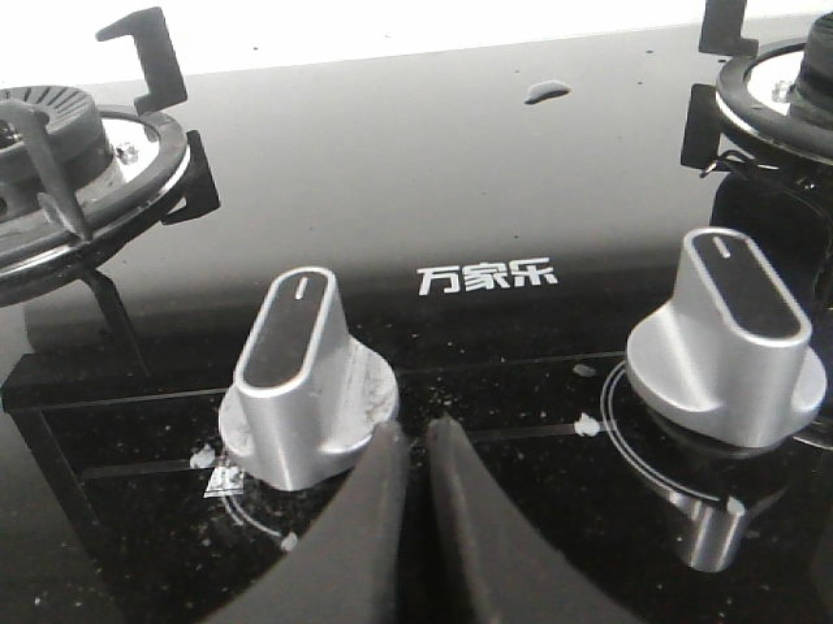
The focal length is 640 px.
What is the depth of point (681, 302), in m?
0.163
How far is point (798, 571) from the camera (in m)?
0.133
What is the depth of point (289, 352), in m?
0.144
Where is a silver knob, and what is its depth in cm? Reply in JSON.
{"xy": [307, 397], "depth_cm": 13.9}
